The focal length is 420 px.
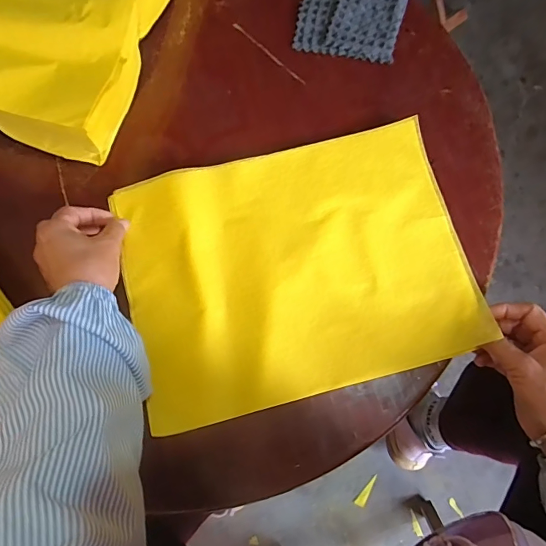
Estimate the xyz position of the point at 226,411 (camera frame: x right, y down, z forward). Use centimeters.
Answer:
(-4.6, 13.6, 40.8)

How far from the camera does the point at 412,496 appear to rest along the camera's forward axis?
0.85 m

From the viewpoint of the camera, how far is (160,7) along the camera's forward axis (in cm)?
54.3

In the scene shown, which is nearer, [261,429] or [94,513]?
[94,513]

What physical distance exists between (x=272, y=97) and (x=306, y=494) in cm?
74.1

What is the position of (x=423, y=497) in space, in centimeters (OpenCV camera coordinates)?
(31.0, 46.5, 84.3)

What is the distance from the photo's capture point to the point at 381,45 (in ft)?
1.76

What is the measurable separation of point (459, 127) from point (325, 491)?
2.365ft

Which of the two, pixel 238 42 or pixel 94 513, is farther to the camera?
pixel 238 42

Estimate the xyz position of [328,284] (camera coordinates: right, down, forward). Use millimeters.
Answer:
(59, 14, 446)

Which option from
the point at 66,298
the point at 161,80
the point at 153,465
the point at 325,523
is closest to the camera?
the point at 66,298

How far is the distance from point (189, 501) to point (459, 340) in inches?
12.13

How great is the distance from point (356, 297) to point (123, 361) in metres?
0.24

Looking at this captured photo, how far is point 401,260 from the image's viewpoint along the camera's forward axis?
453 millimetres

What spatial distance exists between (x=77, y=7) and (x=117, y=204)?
0.690 ft

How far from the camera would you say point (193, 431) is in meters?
0.40

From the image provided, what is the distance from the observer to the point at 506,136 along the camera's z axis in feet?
3.78

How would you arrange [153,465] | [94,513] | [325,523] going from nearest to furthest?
1. [94,513]
2. [153,465]
3. [325,523]

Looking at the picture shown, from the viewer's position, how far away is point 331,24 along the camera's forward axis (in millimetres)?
547

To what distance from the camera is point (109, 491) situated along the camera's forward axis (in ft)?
0.90

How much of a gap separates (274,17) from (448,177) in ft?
0.99

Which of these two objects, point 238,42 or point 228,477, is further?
point 238,42

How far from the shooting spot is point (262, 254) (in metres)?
0.45
